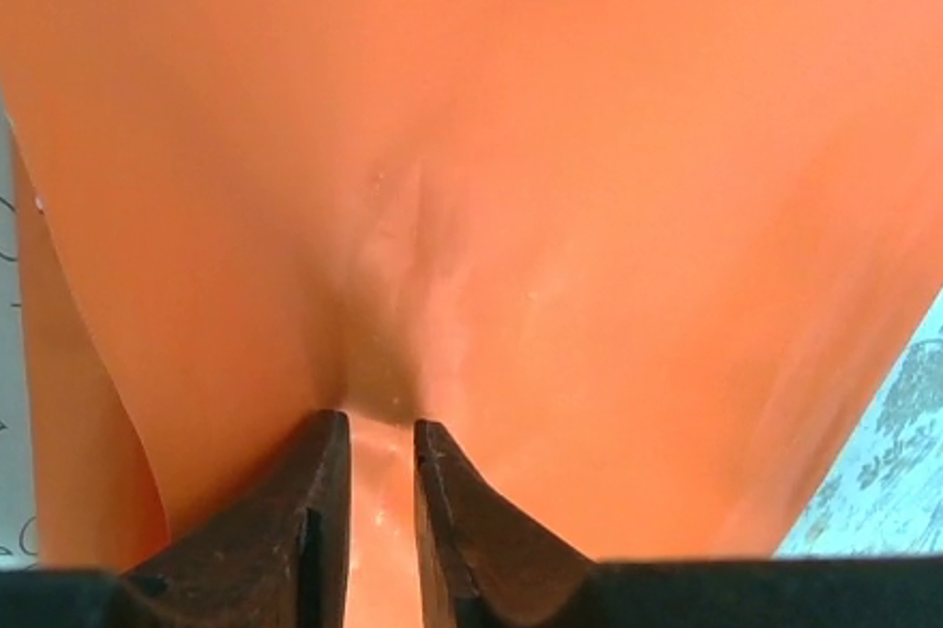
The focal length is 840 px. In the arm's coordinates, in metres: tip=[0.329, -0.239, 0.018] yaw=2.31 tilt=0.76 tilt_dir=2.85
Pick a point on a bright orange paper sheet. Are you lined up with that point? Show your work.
Bright orange paper sheet: at (581, 136)
Where the gripper would land, going straight down: (364, 420)
Error right in the image ≈ 0.047 m
Error up in the image ≈ 0.045 m
Image right, in the arm's axes = (cos(yaw), sin(yaw)) = (cos(2.31), sin(2.31)) = (-0.674, 0.739)
Image up, in the arm's axes = (-sin(yaw), cos(yaw)) = (-0.739, -0.674)
Move = error right × image right + error up × image up = 0.047 × (-0.674, 0.739) + 0.045 × (-0.739, -0.674) = (-0.065, 0.004) m
New position = tip + move = (0.329, -0.239) + (-0.065, 0.004) = (0.264, -0.235) m
Length of the move = √((-0.065)² + 0.004²) = 0.065 m
Lined up (within 0.02 m)? 0.065 ≥ 0.02, so no
